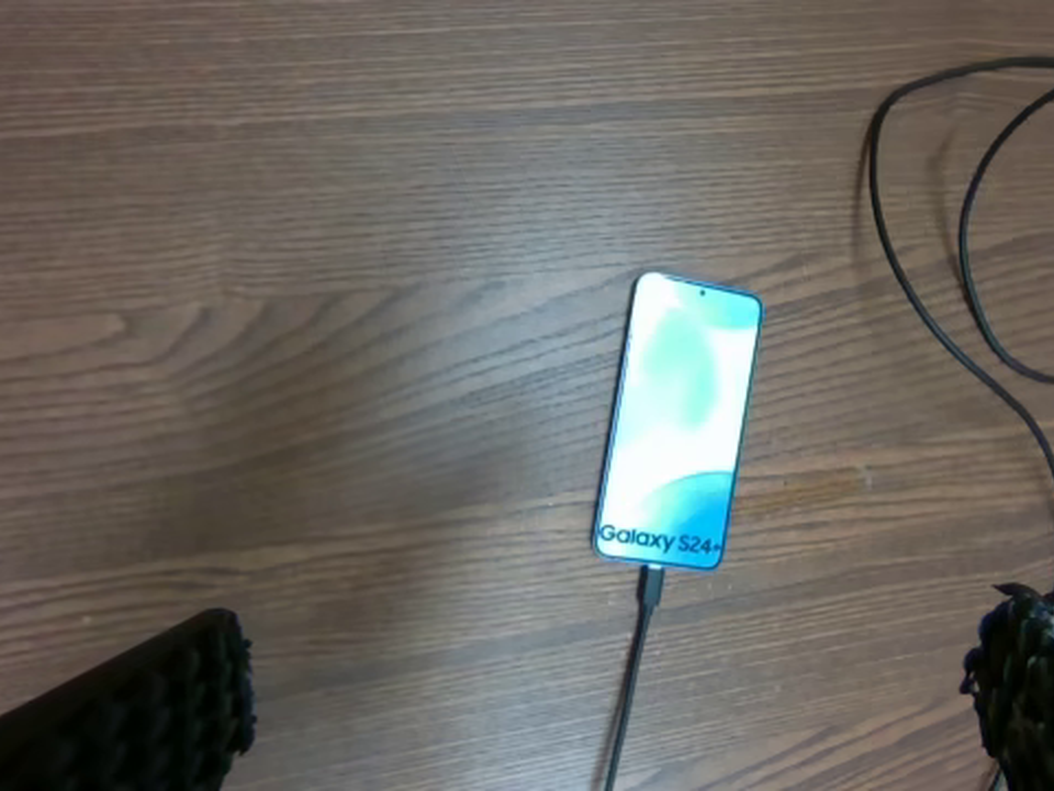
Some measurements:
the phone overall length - 6.2 inches.
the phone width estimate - 3.0 inches.
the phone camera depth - 15.7 inches.
